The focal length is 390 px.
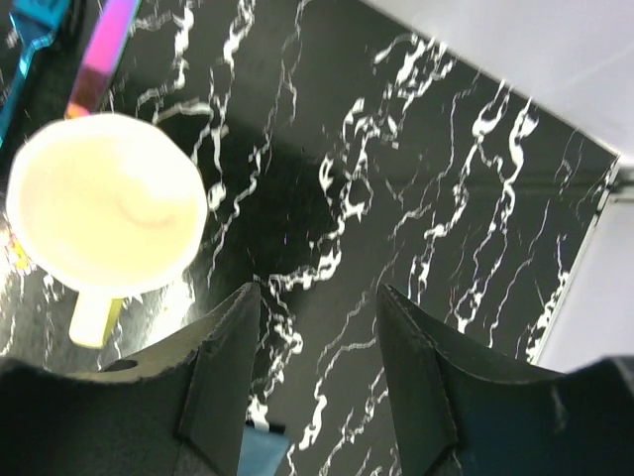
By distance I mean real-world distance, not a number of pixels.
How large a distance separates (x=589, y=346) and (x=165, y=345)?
46.0 centimetres

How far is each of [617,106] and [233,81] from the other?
317mm

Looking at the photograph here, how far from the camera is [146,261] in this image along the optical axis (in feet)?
0.616

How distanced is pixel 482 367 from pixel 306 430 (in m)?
0.314

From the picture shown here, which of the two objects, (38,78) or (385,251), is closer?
(38,78)

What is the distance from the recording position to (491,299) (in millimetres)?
377

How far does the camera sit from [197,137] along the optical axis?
28.6 cm

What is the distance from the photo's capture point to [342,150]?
1.035 ft

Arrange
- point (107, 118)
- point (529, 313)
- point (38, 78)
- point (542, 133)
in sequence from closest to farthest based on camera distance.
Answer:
point (107, 118) < point (38, 78) < point (542, 133) < point (529, 313)

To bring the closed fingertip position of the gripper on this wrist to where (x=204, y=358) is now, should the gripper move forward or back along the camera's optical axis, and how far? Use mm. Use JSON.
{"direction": "back", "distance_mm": 66}

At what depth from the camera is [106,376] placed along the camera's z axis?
66 millimetres

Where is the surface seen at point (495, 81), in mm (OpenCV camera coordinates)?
(155, -142, 341)

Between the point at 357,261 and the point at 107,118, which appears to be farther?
the point at 357,261

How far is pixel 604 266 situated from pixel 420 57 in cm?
30.6

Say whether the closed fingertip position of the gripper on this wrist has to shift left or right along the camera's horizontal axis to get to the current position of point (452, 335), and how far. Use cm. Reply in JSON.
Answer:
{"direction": "right", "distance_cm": 3.4}

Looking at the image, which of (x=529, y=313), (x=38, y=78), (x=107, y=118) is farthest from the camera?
(x=529, y=313)

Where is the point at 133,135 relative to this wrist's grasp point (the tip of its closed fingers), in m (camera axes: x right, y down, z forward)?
(-0.083, -0.068, 0.025)

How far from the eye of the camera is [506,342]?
1.280 ft

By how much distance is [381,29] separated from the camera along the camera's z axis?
30.8cm

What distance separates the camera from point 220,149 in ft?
0.955

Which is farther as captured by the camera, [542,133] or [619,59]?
[542,133]

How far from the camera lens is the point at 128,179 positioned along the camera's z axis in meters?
0.188

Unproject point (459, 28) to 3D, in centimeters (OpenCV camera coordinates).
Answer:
(10.9, -16.8, 30.2)

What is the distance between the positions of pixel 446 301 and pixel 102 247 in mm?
290

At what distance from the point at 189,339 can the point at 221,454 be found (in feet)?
0.099

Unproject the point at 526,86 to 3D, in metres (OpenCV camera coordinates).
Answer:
(0.182, -0.137, 0.340)

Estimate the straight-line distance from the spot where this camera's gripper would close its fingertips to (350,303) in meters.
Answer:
0.194
